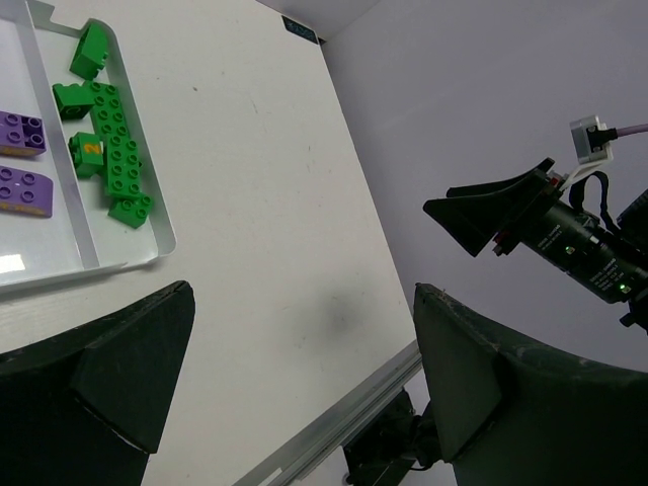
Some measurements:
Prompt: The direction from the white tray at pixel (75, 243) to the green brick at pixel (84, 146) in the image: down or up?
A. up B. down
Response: A.

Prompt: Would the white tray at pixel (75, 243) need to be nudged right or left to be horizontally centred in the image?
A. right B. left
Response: A.

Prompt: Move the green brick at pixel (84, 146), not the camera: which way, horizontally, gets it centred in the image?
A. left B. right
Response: B.

